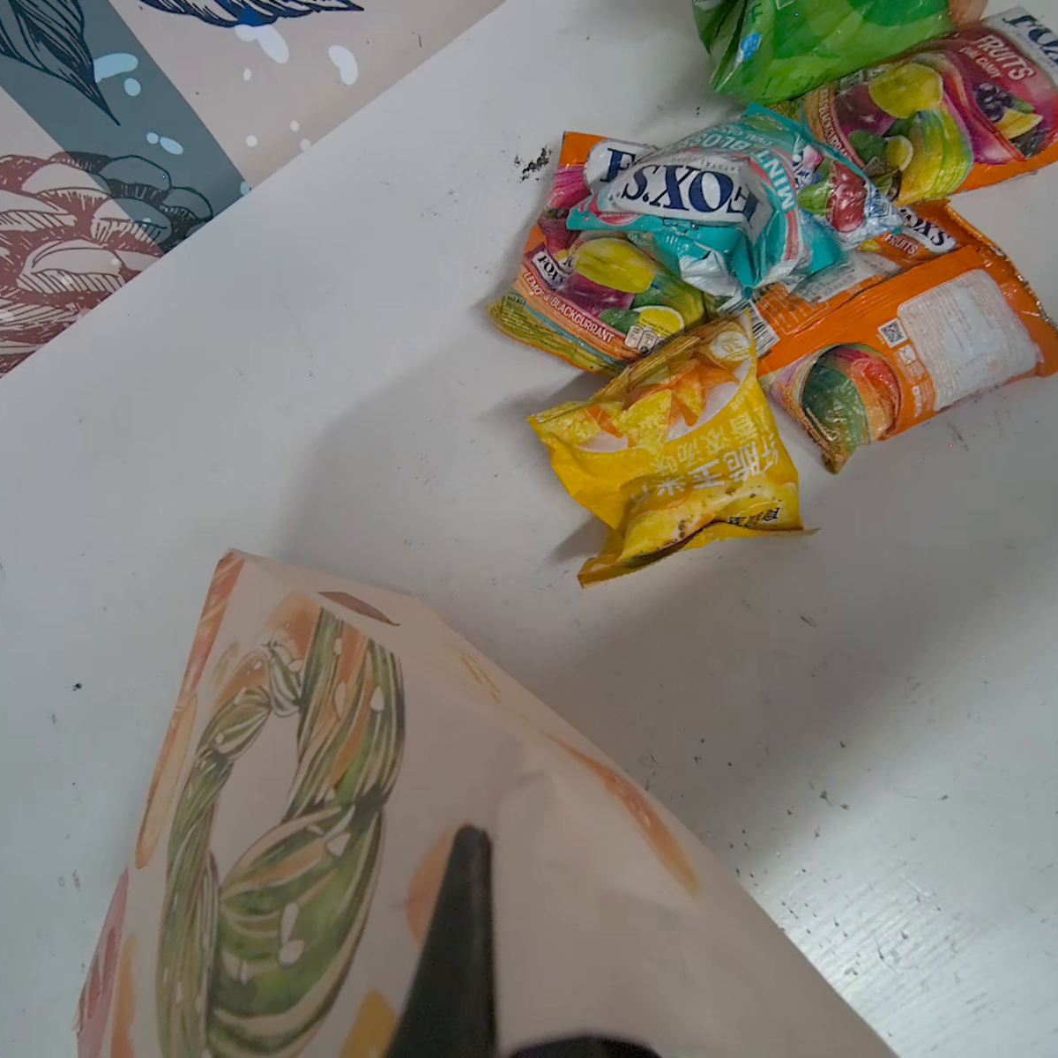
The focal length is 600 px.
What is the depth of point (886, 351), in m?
0.302
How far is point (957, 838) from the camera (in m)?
0.283
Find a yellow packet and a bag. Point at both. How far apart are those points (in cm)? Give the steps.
Yellow packet: pixel (673, 460), depth ≈ 31.6 cm
Bag: pixel (978, 108), depth ≈ 30.5 cm
Gap across the image ≈ 22.8 cm
Depth gap = 31.6 - 30.5 = 1.1 cm
Distance = sqrt(gap across the image^2 + depth gap^2) = sqrt(22.8^2 + 1.1^2) = 22.8 cm
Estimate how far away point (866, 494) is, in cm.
32.8
